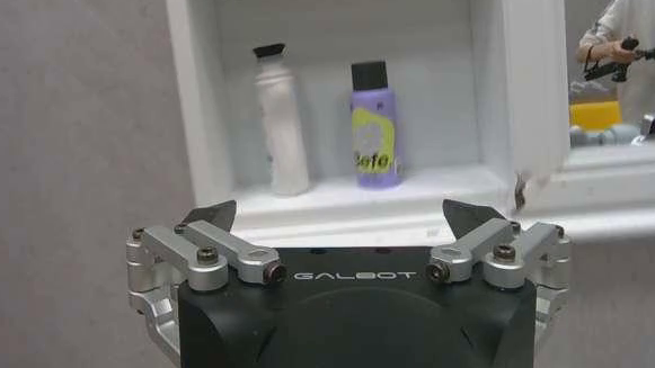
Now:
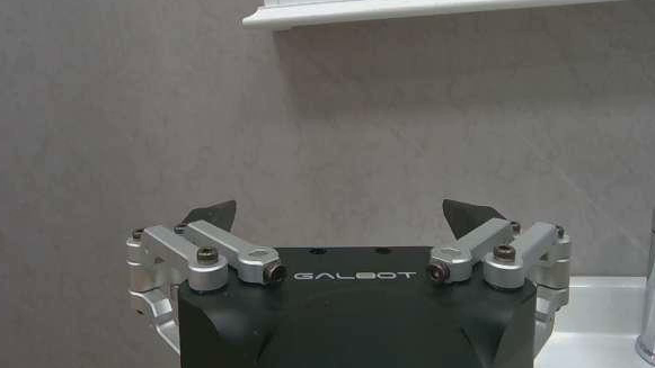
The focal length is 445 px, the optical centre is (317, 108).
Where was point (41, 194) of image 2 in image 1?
out of view
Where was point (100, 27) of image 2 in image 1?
out of view
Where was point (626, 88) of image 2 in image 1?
[631, 278]
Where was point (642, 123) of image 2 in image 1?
[651, 316]
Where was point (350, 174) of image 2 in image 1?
out of view
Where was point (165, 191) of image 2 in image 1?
out of view
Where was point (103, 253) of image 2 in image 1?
out of view
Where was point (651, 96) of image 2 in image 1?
out of view
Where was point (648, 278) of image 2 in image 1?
out of view
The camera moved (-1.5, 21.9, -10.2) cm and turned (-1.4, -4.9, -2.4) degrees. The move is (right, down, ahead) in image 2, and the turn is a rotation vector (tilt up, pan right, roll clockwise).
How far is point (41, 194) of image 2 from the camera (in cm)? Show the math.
Match in image 1: out of view, so can't triangulate
Estimated depth ≈ 70.6 cm
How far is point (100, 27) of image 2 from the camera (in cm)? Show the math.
Match in image 1: out of view, so can't triangulate
Estimated depth ≈ 65.6 cm
